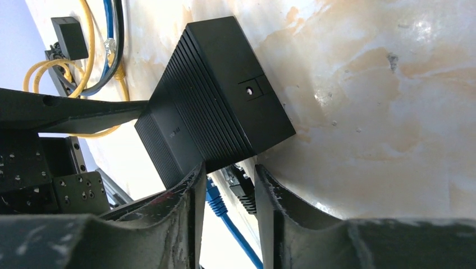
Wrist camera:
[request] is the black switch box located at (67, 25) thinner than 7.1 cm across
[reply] yes
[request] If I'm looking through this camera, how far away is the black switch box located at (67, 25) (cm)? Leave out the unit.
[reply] 31.3
